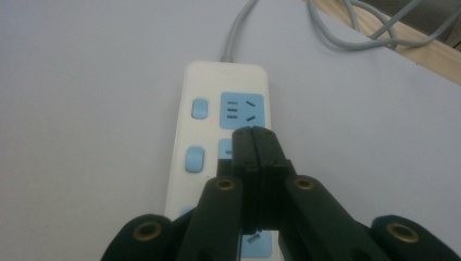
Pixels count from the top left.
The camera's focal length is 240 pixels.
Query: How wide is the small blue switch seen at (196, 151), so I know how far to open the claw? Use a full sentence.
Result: Width-wise, the small blue switch seen at (196, 151) comes in at 12 millimetres.
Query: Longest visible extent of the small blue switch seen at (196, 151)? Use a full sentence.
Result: In the real world, the longest dimension of the small blue switch seen at (196, 151) is about 18 millimetres.
